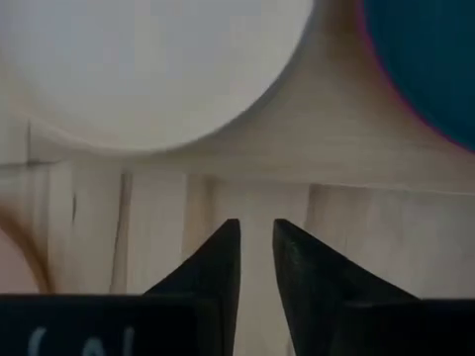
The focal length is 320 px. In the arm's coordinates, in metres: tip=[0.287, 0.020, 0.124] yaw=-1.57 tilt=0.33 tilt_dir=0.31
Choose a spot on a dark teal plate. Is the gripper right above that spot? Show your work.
Dark teal plate: at (459, 48)
Where the gripper would land: (264, 201)
Gap right in the picture ≈ 0.104 m
Gap up in the picture ≈ 0.086 m
Picture right, in the arm's axes = (cos(yaw), sin(yaw)) = (cos(-1.57), sin(-1.57)) = (0.001, -1.000)
Picture up, in the arm's axes = (-sin(yaw), cos(yaw)) = (1.000, 0.001)
Move = gap right × picture right + gap up × picture up = 0.104 × (0.001, -1.000) + 0.086 × (1.000, 0.001) = (0.086, -0.104) m
Goal = tip + move = (0.287, 0.020) + (0.086, -0.104) = (0.373, -0.084) m
Length of the move = √(0.086² + (-0.104)²) = 0.135 m
Lined up (within 0.02 m)? 0.135 ≥ 0.02, so no
